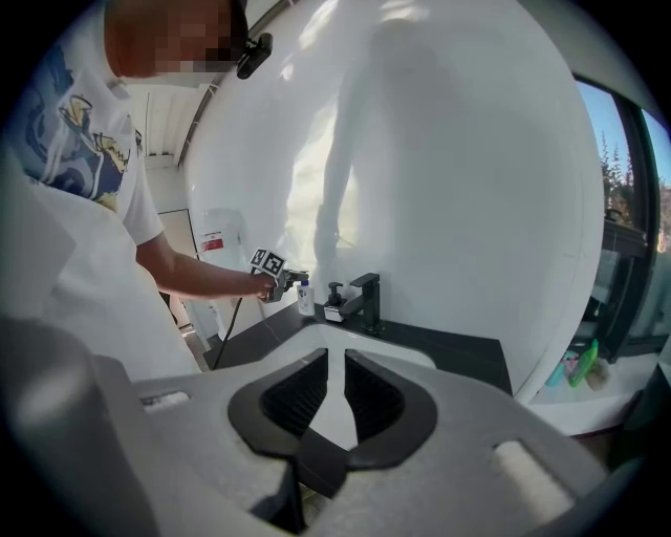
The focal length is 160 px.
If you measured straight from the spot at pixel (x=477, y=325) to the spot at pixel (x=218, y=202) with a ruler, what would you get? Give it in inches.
68.8
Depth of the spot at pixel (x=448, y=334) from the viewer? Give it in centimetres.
40.5
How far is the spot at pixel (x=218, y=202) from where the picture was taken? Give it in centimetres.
109.7
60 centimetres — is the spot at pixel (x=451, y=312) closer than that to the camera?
Yes.
